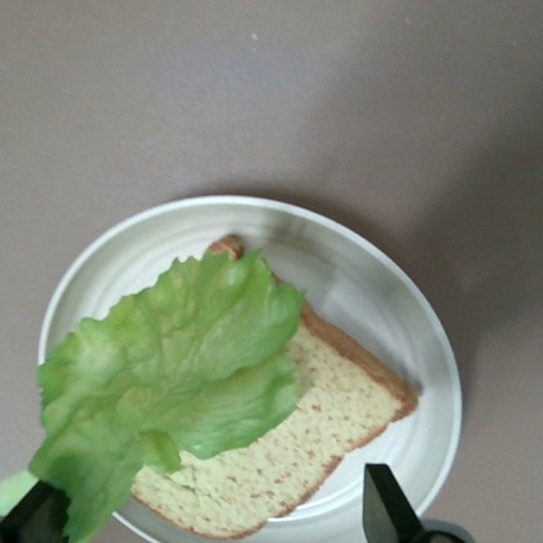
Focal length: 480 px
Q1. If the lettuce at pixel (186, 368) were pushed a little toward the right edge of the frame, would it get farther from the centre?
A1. no

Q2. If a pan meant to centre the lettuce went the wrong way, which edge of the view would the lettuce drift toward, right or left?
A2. left

